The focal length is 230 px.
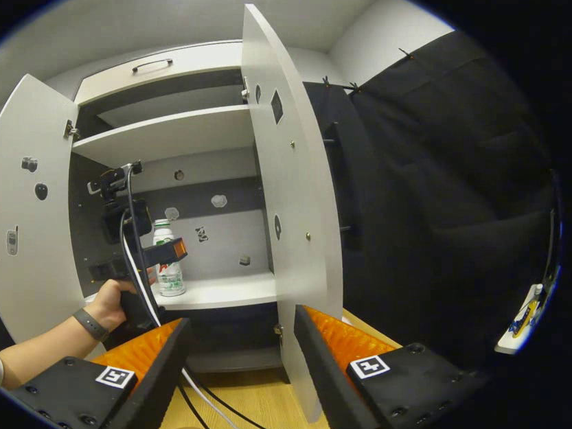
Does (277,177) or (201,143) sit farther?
(201,143)

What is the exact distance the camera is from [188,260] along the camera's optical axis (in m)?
0.59

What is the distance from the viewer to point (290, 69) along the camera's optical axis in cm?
15.6

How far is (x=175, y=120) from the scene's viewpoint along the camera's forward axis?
1.176ft

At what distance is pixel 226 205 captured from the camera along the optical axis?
0.62 meters

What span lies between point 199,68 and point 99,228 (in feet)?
1.76

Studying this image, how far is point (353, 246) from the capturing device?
38.12 inches

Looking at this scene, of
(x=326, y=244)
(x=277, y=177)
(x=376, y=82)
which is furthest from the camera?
(x=376, y=82)

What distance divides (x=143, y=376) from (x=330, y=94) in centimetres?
130.5

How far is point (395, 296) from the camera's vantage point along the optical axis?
2.972 ft

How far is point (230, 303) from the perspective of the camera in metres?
0.35

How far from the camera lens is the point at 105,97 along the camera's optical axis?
0.32 metres

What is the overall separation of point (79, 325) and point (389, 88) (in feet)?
4.42

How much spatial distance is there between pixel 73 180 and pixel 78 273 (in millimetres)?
255

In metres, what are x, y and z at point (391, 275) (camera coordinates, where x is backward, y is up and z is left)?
(-0.951, -0.320, -0.531)

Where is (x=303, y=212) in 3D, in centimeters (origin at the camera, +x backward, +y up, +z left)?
(-17.7, 0.2, -1.4)

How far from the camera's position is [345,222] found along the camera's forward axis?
3.153ft

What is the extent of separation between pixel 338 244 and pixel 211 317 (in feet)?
1.88

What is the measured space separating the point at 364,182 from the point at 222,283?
808 mm

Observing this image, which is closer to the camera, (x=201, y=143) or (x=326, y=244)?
(x=326, y=244)

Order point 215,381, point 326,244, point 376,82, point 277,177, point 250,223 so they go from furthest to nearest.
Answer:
point 376,82 > point 250,223 > point 215,381 > point 277,177 > point 326,244

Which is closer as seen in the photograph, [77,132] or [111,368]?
[111,368]

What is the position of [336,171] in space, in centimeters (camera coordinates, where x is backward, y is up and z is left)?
(-96.6, 21.6, -23.7)
